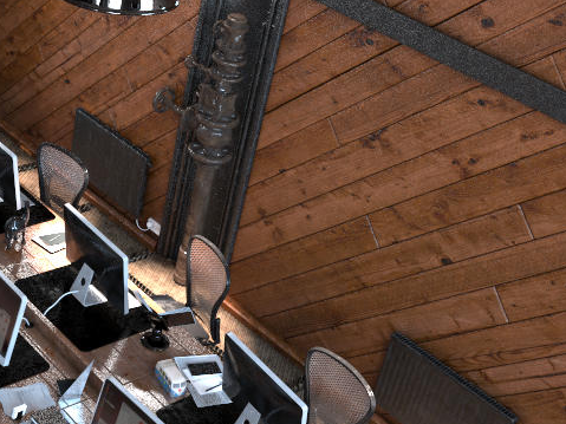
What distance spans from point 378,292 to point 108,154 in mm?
2949

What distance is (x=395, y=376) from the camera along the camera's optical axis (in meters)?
7.42

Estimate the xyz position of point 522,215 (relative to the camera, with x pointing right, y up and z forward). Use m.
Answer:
(1.45, -0.02, 6.51)

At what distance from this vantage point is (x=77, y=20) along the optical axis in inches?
358

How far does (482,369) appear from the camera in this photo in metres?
7.01

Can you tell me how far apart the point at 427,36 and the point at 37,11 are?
435 cm

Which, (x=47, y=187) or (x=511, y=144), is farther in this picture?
(x=47, y=187)

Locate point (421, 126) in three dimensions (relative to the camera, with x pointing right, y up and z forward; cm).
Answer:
(89, 55, 686)

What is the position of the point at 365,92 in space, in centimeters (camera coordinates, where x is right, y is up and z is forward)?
(55, 80, 710)

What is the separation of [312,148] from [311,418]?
193 centimetres

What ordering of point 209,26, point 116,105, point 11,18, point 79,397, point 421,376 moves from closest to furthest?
point 79,397 < point 421,376 < point 209,26 < point 116,105 < point 11,18

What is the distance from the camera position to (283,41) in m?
7.50

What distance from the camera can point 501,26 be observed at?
6289 millimetres

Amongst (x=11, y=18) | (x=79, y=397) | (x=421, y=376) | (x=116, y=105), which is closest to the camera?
(x=79, y=397)

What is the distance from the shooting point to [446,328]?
23.4 feet

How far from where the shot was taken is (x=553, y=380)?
6.65 meters

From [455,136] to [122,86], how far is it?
3.34 metres

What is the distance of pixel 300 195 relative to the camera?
774cm

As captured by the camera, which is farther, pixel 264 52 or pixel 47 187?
pixel 47 187

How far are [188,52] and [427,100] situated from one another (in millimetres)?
2257

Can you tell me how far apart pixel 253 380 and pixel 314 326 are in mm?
2033

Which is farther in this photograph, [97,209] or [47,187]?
[97,209]

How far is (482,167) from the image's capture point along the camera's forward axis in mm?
6619
